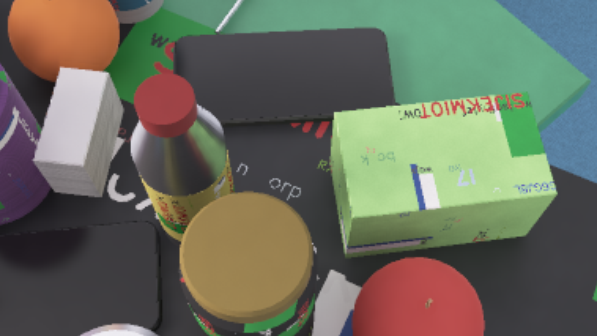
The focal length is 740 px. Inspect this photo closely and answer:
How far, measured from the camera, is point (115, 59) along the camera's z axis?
56.6 centimetres

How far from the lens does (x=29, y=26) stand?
50.2cm

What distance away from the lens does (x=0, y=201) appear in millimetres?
475

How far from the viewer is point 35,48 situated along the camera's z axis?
1.656 ft

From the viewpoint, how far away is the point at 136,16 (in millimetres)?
576

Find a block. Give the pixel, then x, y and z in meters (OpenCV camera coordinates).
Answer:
(79, 133), at (-0.139, -0.022, 0.481)

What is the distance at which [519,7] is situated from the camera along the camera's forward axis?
5.841 ft
